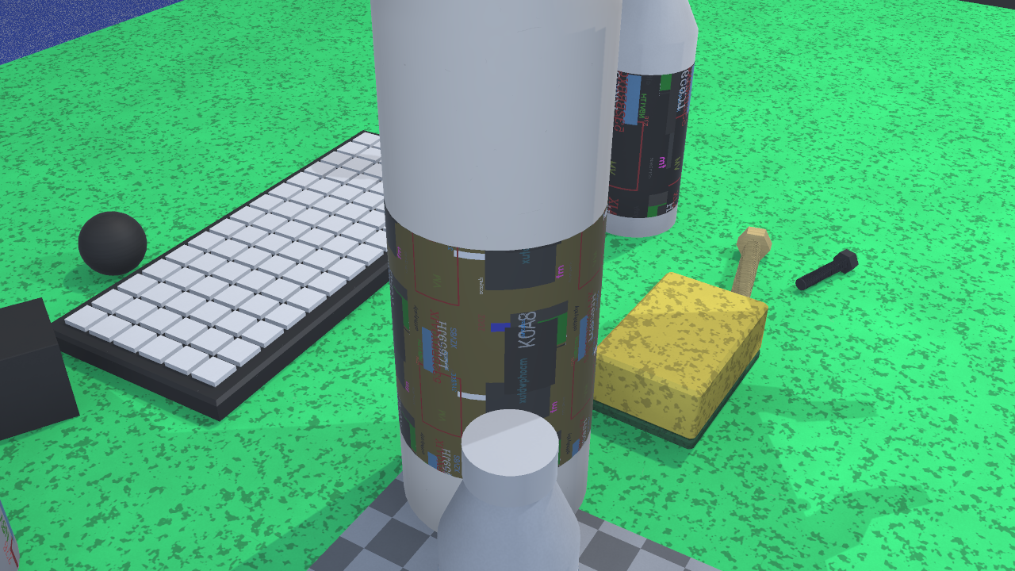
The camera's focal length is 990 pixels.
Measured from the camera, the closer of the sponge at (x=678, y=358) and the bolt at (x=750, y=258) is the sponge.
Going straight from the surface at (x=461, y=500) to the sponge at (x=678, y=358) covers 211 mm.
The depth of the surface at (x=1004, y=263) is 641 mm.
